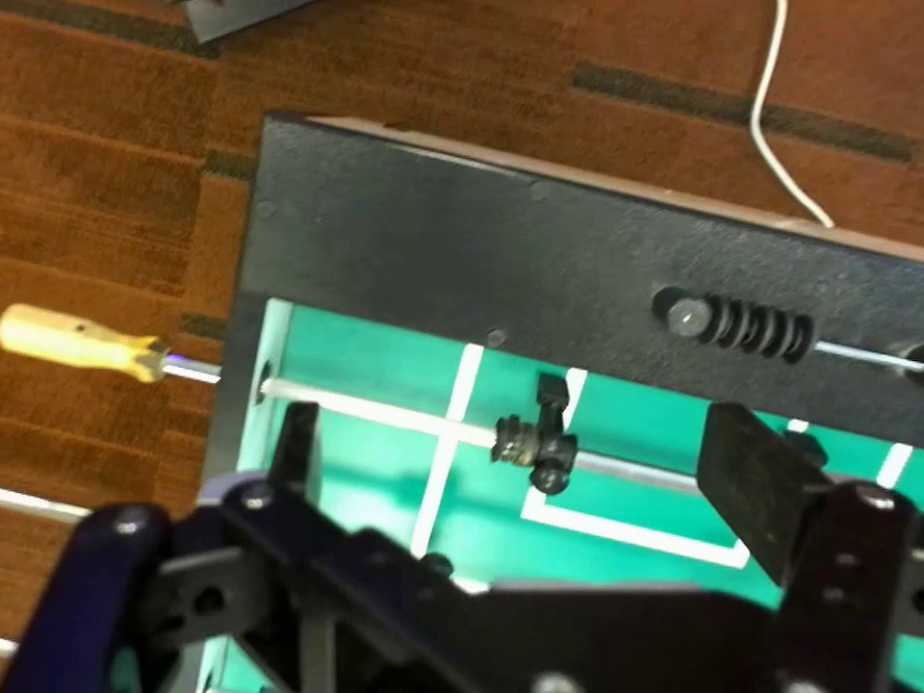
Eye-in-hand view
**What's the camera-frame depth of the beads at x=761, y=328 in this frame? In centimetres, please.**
Around 44.2 cm

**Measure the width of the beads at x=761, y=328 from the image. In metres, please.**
Around 0.029 m

